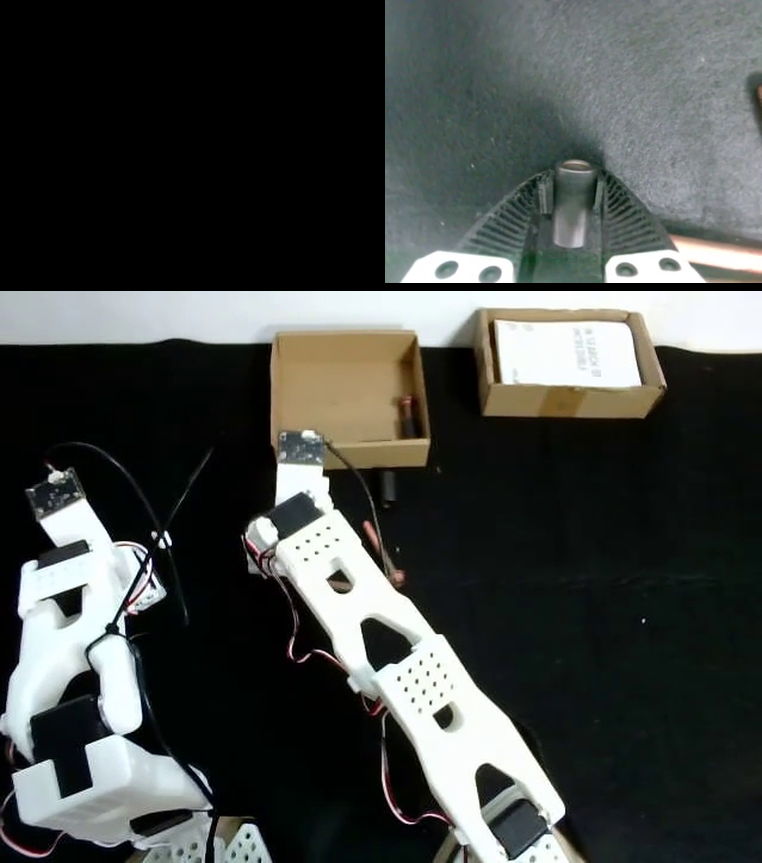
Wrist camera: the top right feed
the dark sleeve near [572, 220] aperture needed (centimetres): 1.9
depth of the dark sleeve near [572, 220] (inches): 4.9
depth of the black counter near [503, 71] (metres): 0.138
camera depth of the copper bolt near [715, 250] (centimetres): 13.8
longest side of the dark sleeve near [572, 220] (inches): 1.6
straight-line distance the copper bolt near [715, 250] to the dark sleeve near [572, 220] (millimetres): 78
